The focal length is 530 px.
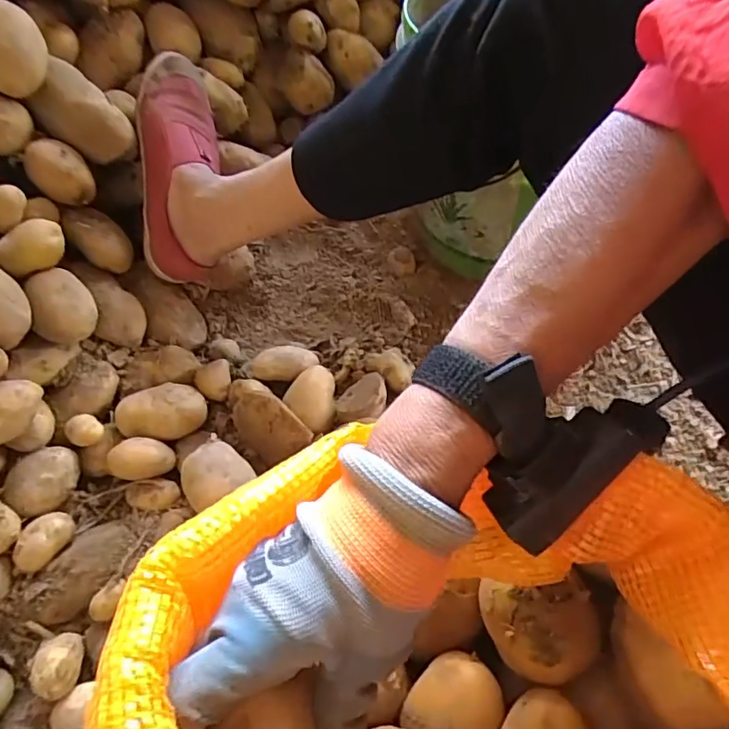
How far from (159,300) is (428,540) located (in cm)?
50.5

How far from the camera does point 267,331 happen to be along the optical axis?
658mm

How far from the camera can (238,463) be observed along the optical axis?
0.497 metres

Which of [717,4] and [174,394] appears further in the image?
[174,394]

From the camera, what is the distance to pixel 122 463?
51.5cm

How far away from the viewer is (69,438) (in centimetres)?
53.0

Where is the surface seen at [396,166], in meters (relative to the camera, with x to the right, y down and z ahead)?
(0.026, -0.163, 0.435)

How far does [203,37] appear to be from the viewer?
27.12 inches

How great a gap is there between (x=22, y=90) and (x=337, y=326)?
1.315 feet

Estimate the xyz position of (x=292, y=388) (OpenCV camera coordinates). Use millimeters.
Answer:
(-77, 26, 562)

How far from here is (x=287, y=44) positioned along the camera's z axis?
0.738 m

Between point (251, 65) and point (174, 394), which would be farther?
point (251, 65)

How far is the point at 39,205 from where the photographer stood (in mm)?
555

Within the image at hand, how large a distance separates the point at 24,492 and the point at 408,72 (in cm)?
48.8

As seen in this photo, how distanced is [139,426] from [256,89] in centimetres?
48.4

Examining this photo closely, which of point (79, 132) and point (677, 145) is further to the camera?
point (79, 132)

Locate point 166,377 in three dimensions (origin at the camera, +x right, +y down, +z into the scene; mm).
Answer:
(-217, 15, 581)

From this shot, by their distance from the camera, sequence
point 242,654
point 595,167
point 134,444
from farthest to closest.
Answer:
point 134,444 > point 595,167 > point 242,654

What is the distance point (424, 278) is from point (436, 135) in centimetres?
26.9

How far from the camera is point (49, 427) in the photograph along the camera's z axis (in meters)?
0.518

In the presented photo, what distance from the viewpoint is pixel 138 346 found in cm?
59.3

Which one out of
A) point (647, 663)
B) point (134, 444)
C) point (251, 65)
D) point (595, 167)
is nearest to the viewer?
point (595, 167)

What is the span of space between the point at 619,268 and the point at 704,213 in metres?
0.045
